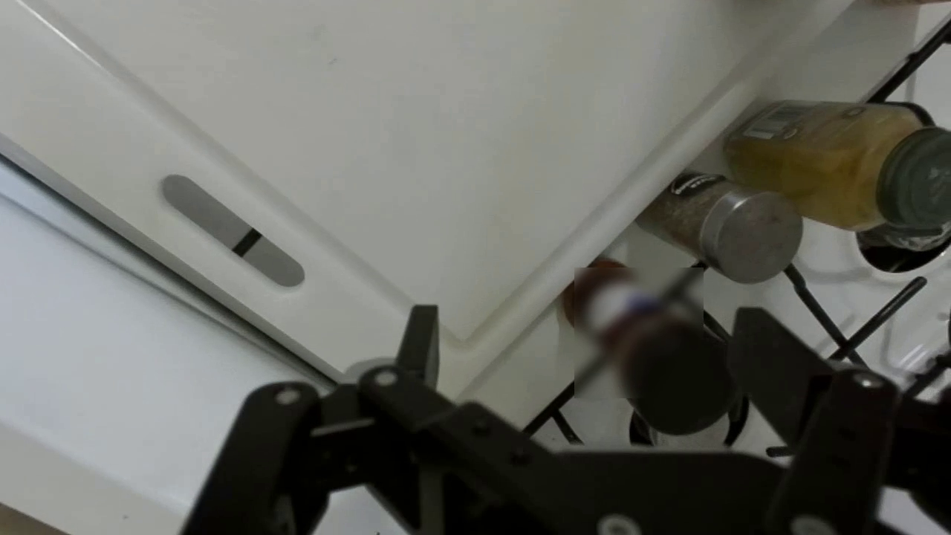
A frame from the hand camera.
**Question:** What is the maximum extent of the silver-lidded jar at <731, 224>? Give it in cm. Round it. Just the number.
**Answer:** 7

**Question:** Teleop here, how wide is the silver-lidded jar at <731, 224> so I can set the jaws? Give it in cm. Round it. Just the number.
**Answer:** 4

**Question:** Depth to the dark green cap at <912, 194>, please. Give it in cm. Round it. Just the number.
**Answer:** 23

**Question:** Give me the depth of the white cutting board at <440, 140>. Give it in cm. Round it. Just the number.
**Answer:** 26

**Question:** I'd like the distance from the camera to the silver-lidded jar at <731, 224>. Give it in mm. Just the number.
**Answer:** 247

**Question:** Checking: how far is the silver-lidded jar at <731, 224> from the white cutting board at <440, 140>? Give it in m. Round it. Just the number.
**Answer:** 0.14

